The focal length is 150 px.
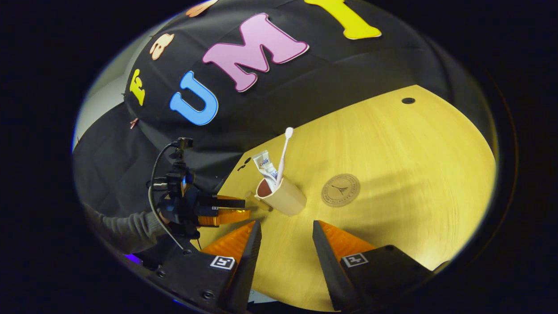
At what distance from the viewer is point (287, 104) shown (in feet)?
2.03

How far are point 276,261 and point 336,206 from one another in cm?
18.5

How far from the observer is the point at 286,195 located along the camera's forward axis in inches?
11.48

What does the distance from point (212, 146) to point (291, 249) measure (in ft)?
2.94

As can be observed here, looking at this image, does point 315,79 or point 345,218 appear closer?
point 345,218

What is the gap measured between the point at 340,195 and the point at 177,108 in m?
0.95

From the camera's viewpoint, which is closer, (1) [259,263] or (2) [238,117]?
(1) [259,263]

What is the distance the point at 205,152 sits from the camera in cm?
99.4

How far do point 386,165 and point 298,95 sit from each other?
19.11 inches

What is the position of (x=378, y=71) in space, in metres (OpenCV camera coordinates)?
(0.400, -0.400, 0.368)

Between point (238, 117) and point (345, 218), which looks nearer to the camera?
point (345, 218)

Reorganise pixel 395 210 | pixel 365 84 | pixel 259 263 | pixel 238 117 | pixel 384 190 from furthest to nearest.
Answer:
1. pixel 238 117
2. pixel 365 84
3. pixel 259 263
4. pixel 384 190
5. pixel 395 210

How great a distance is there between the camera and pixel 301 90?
21.58 inches

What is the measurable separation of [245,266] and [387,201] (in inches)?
9.62

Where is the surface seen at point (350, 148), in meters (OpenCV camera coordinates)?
(0.198, -0.029, 0.361)

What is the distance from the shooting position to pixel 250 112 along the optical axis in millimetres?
683

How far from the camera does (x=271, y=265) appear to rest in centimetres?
22.0

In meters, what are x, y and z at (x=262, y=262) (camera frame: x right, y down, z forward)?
(-0.038, 0.271, 0.240)

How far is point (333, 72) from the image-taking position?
17.45 inches

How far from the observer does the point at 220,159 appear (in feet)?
3.38

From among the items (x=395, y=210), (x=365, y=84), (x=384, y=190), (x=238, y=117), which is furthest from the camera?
(x=238, y=117)

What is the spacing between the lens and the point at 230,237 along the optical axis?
10.6cm

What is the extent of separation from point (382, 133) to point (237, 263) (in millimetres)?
421
